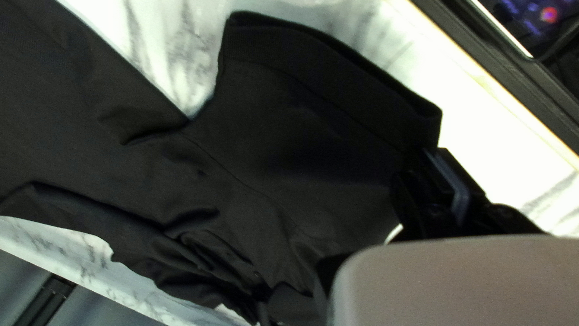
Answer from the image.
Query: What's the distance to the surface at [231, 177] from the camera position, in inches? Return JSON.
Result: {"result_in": 12.2}
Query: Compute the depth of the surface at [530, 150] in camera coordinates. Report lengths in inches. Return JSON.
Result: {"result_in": 8.9}
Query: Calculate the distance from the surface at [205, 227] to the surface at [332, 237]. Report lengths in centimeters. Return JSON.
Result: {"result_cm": 15.1}
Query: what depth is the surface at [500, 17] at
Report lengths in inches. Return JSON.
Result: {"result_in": 6.9}
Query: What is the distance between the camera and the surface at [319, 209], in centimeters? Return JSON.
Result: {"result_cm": 29.0}
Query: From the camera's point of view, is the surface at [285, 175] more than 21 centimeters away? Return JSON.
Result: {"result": true}
